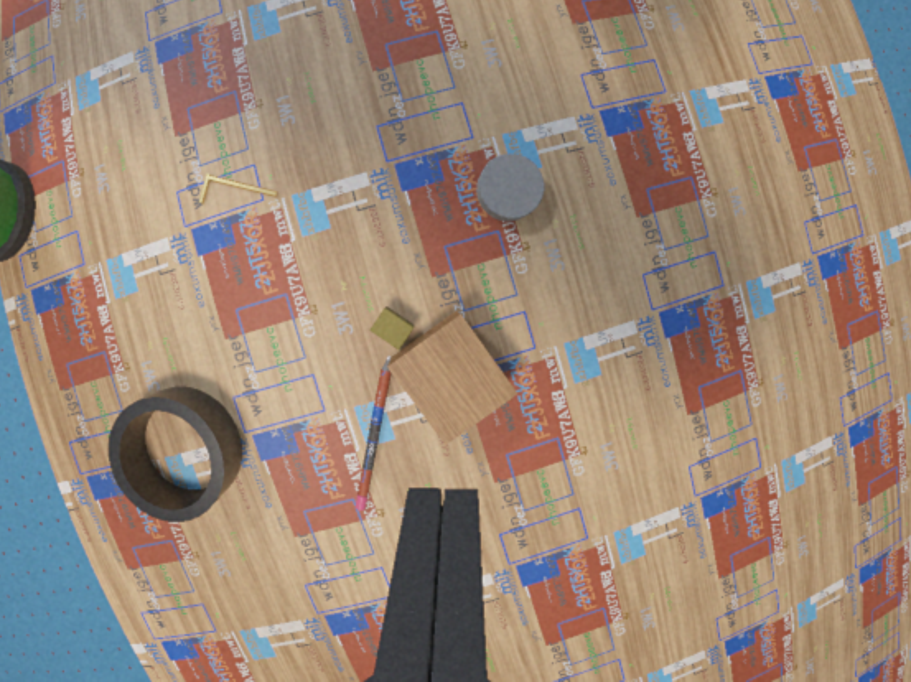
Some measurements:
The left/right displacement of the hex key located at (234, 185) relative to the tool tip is 178 millimeters left.
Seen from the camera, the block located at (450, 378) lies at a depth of 394 millimeters.
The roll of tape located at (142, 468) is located 377 millimeters from the end effector's fingertips.
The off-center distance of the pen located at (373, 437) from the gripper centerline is 70 millimeters left.
